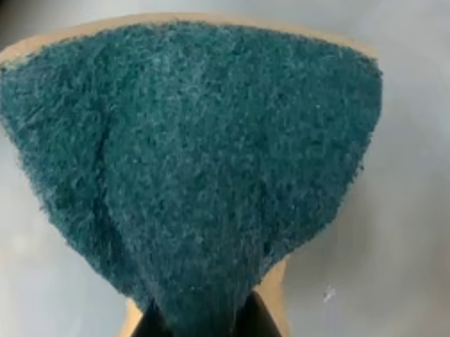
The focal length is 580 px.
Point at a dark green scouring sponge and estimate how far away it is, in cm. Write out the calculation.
Pixel: (191, 118)
Endpoints: (88, 261), (380, 82)
Apparent span = sqrt((380 - 88)^2 + (261 - 82)^2) = 342 px
Actual span: about 5.1 cm
Distance from the camera = focal length * actual span / apparent span = 580 * 5.1 / 342 = 8.6 cm
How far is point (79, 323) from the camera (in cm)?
16.5
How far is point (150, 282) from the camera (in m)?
0.08
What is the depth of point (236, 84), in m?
0.08
